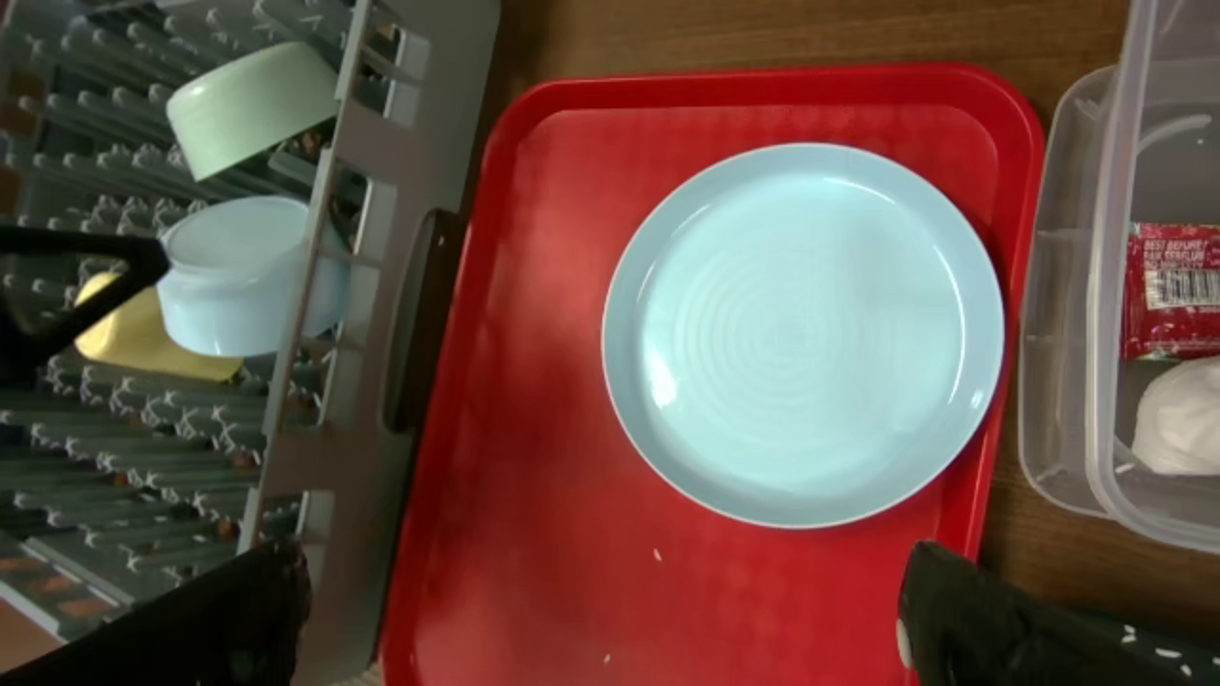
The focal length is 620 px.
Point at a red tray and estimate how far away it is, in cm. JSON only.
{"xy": [578, 580], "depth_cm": 34.1}
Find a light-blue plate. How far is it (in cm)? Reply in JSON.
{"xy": [803, 326], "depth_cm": 30.6}
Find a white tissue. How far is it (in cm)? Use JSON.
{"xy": [1175, 446], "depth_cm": 21.7}
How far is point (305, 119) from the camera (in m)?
0.352
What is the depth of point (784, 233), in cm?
31.5
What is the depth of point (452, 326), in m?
0.387
